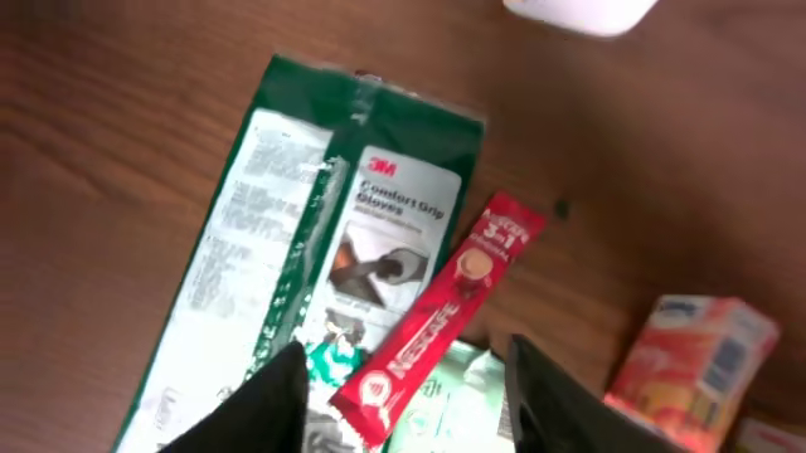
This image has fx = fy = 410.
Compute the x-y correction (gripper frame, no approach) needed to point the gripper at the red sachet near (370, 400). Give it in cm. To line the gripper up with the red sachet near (370, 400) in its own frame, it should move 1.4 centimeters to the left and 9.1 centimeters down.
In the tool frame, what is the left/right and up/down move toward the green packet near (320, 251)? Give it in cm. The sideways and vertical offset from the gripper's axis to the green packet near (320, 251) is 4.3 centimeters to the left and 3.3 centimeters down.
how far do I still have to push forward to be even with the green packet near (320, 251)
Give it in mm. To be level with the green packet near (320, 251), the gripper must still advance 121 millimeters.
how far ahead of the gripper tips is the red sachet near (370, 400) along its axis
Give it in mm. The gripper's remaining advance to be level with the red sachet near (370, 400) is 74 millimeters.
